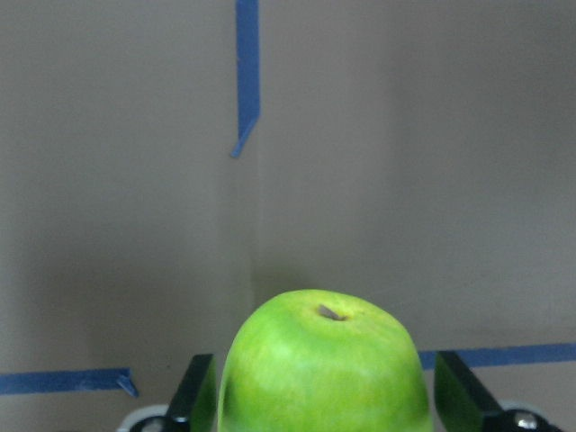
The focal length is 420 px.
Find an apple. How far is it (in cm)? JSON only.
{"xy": [320, 362], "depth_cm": 14.8}
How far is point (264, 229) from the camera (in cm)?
19.3
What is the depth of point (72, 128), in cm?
17.9
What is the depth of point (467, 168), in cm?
20.1
